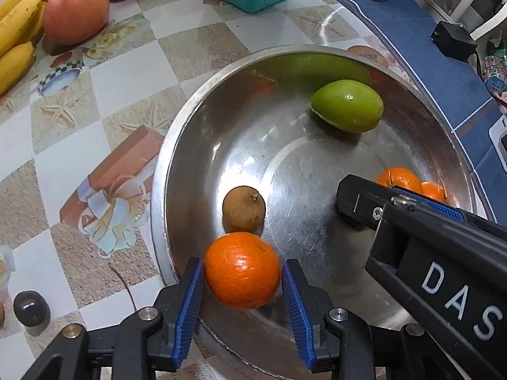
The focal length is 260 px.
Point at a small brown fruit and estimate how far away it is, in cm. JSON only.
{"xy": [244, 208], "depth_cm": 14.3}
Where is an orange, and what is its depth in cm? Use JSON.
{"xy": [241, 265], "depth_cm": 11.0}
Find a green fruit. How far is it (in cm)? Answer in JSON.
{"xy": [350, 105], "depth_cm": 15.9}
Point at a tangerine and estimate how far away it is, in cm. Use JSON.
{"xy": [432, 189], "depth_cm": 15.0}
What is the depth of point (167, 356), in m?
0.062
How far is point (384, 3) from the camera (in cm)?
25.7
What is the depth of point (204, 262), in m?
0.120
